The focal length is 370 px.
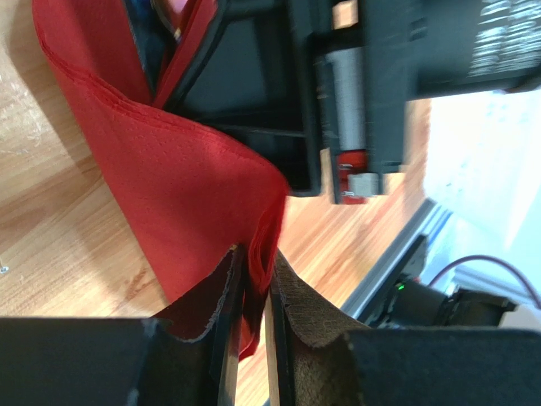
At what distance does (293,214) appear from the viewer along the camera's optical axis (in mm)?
268

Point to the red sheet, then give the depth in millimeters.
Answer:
[178, 177], 130 millimeters

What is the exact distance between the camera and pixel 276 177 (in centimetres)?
12.2

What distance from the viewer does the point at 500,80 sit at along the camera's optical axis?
0.326 ft

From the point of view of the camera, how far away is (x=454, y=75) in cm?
9.8

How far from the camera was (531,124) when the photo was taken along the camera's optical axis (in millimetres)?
316

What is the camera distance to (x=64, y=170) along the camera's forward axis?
13.7cm

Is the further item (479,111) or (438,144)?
(438,144)

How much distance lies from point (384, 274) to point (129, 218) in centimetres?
36.8

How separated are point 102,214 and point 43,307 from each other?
0.146 ft

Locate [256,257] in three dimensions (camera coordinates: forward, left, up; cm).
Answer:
(11.9, 0.5, -1.8)

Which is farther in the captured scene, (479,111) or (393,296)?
(393,296)

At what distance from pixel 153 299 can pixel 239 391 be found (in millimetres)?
141

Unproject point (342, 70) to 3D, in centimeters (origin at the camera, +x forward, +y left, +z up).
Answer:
(9.4, -1.8, 3.4)

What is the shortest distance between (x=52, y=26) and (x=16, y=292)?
9.9 cm

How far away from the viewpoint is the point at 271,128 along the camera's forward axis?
0.120 metres

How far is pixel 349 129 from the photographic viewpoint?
10.4 centimetres

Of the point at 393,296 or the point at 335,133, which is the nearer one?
the point at 335,133
